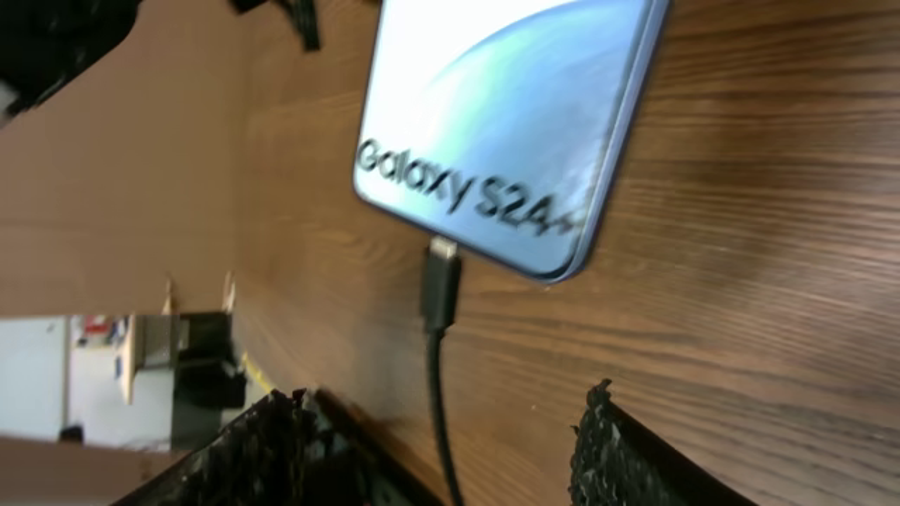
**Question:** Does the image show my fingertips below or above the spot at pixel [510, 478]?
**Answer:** above

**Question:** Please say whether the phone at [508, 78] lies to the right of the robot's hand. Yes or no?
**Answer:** yes

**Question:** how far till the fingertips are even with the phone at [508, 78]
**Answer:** 3 centimetres

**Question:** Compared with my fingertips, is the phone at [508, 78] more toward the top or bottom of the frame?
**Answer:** top

